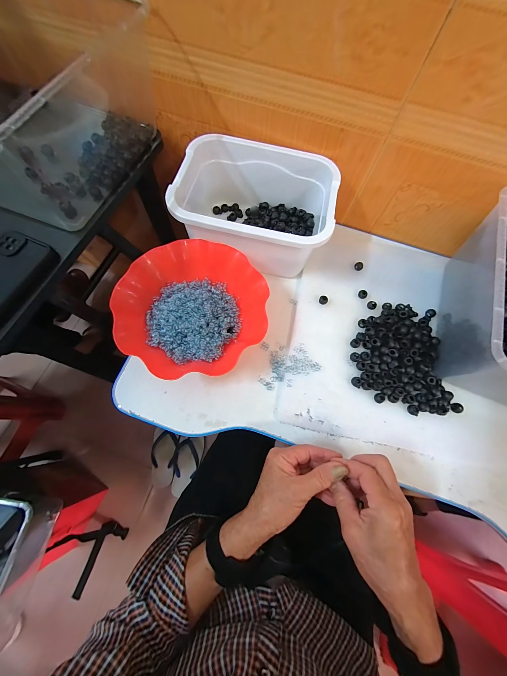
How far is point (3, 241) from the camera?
0.332 meters

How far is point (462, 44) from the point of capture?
0.893ft

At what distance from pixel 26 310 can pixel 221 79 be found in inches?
17.03

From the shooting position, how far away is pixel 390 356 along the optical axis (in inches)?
15.65

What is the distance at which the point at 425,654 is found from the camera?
0.220 metres

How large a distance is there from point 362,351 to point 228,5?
0.492 metres

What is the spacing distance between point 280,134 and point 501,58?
0.269 metres

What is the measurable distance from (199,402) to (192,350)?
0.272 ft

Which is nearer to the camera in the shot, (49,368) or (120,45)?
(120,45)

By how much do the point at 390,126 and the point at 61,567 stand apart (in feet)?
4.590

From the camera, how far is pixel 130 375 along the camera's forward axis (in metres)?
0.396

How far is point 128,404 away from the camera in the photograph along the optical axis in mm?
383

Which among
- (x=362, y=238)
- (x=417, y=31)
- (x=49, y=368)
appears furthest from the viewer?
(x=49, y=368)

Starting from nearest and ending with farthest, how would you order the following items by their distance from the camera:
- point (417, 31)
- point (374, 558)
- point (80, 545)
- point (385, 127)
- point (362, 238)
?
point (374, 558)
point (417, 31)
point (385, 127)
point (362, 238)
point (80, 545)

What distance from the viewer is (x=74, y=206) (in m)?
0.374

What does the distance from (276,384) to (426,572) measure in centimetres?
84.1

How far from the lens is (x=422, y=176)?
398mm

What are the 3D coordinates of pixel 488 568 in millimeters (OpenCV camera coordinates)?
(803, 790, 851)

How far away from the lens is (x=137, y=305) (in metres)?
0.411

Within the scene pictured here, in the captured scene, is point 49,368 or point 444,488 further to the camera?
point 49,368

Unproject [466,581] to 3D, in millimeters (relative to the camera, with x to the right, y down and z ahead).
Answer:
(565, 649, 661)

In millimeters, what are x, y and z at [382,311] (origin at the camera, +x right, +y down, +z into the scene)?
(229, -48, 439)

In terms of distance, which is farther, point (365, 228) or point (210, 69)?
point (365, 228)
